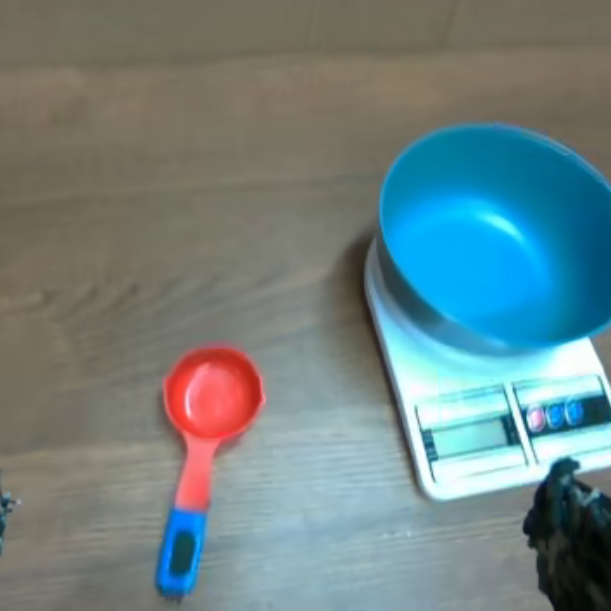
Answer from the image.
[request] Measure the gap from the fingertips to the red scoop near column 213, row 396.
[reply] 295 millimeters.
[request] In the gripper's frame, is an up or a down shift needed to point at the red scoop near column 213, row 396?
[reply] Down.
